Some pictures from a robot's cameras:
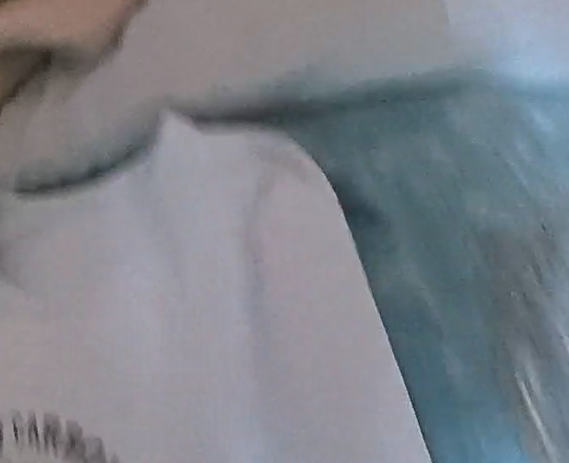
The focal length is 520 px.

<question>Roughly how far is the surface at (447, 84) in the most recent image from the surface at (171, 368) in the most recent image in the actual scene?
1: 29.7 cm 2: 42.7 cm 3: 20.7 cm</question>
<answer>3</answer>
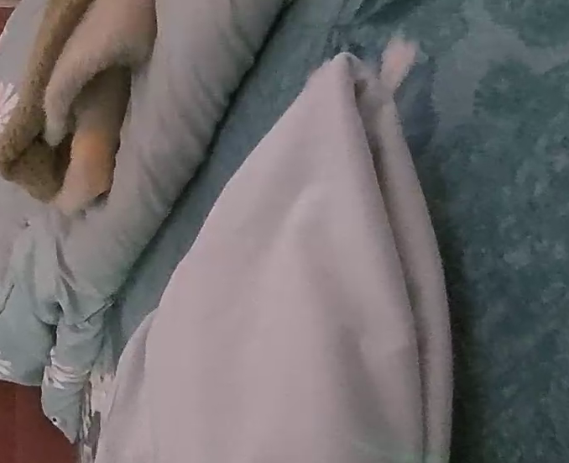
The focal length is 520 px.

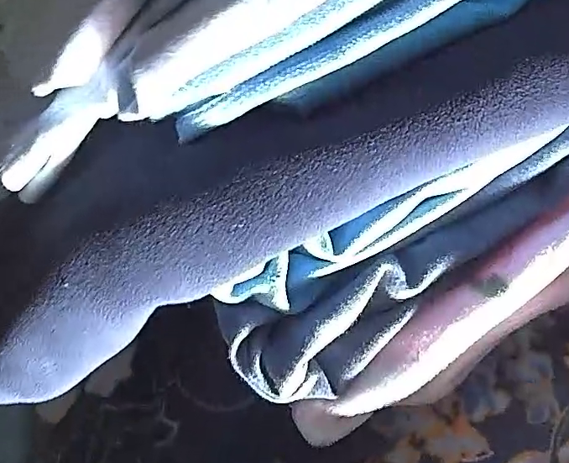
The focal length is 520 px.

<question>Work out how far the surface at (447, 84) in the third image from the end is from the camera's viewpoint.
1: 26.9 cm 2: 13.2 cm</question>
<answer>1</answer>
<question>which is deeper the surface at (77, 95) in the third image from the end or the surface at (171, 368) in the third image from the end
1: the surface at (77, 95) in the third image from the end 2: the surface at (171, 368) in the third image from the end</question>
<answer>1</answer>
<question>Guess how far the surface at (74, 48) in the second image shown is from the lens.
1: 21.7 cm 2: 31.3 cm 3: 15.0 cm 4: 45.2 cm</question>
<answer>2</answer>
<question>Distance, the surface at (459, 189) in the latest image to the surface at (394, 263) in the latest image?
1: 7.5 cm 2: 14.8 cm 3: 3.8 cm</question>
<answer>3</answer>
